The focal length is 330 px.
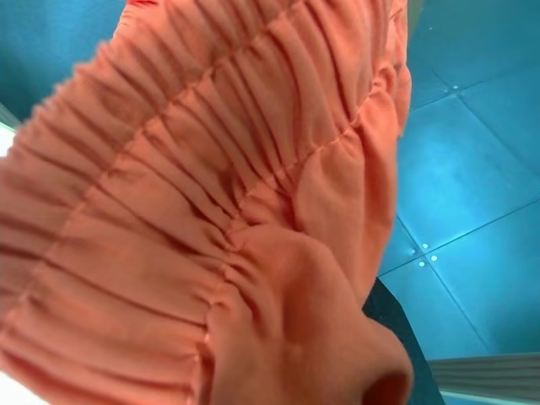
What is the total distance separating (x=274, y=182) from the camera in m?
0.087

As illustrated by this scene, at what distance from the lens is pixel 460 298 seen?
926mm

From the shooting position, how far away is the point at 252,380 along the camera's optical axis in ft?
0.326

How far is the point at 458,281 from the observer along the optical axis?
3.068 feet

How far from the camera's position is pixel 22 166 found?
118mm

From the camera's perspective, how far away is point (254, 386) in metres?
0.099

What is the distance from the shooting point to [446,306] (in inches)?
36.50

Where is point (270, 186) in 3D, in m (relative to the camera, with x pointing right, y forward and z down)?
(0.001, 0.087, -0.004)

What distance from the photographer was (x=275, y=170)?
8.7 cm

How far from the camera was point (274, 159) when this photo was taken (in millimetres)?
86
